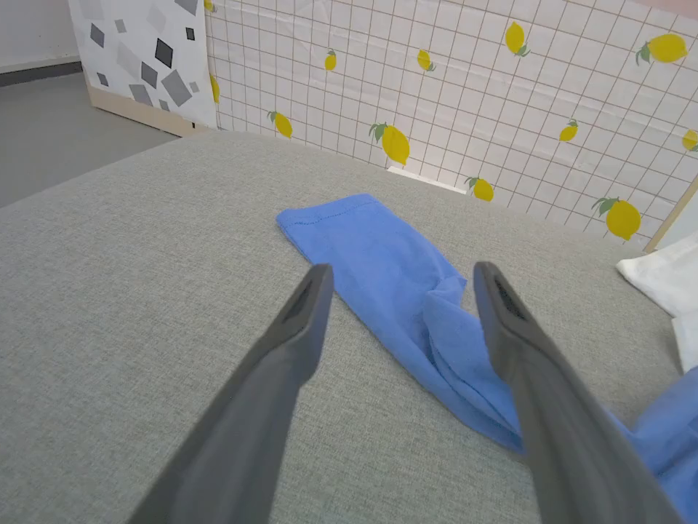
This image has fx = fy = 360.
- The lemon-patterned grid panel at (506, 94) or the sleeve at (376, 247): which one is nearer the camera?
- The sleeve.
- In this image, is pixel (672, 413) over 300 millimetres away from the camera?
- No.
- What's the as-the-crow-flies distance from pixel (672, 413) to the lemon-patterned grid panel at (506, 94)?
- 779 millimetres.
